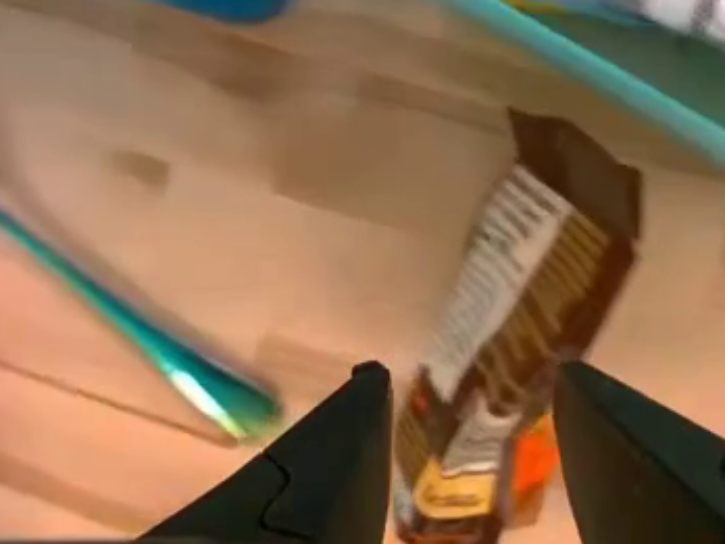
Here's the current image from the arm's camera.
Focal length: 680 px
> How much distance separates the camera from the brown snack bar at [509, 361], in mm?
158 mm from the camera.
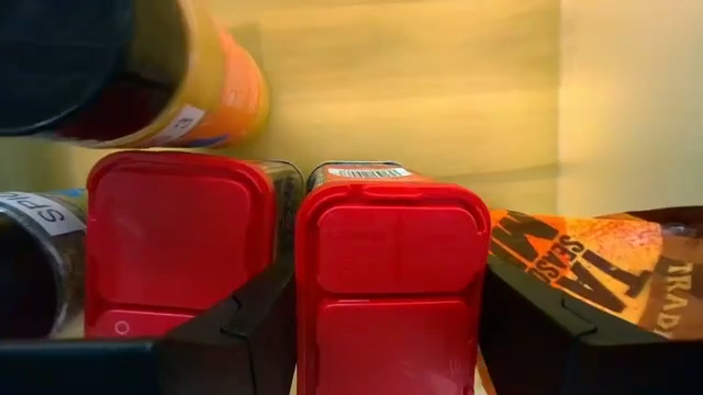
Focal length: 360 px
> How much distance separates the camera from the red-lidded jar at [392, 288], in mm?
79 mm from the camera.
